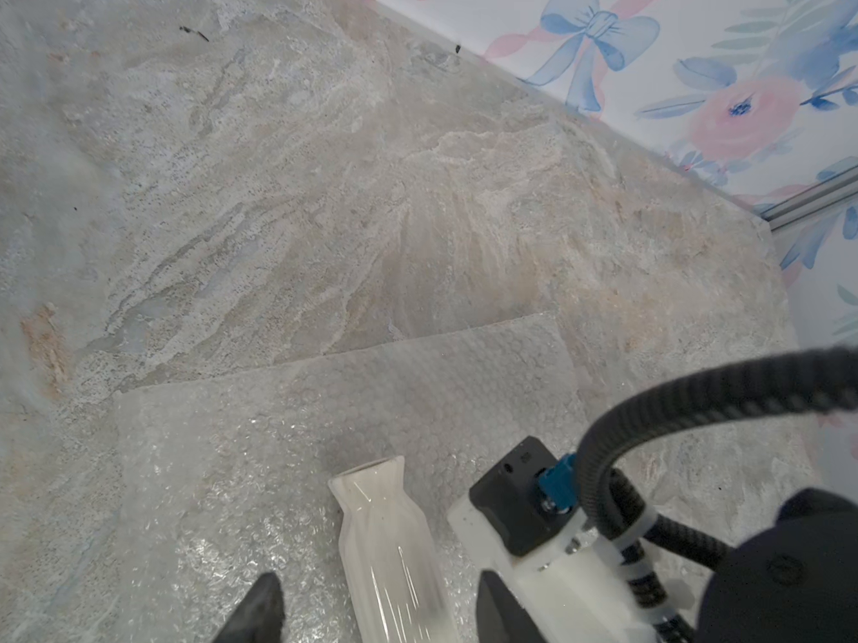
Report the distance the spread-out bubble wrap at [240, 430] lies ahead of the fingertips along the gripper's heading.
Around 17.6 cm.

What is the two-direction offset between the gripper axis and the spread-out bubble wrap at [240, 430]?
Left: 9.6 cm, down: 9.7 cm.

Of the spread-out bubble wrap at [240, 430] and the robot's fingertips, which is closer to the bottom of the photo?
The robot's fingertips.

